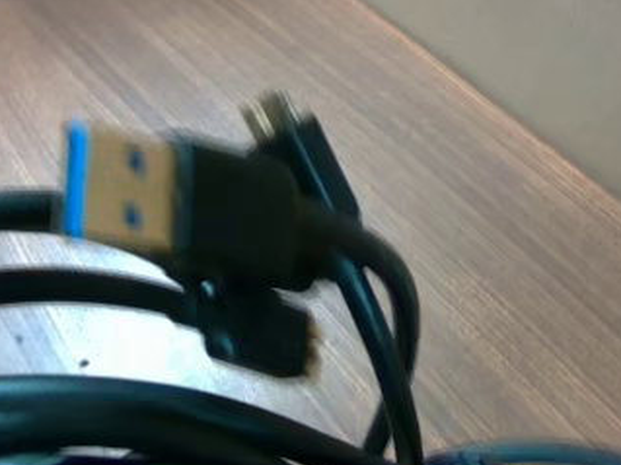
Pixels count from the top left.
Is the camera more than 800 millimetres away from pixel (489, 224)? no
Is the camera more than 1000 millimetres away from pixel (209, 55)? no
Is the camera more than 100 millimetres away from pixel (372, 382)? yes
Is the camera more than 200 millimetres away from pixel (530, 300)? yes
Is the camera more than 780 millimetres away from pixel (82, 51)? no
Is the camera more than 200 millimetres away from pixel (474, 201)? yes
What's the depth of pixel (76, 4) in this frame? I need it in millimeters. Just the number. 589
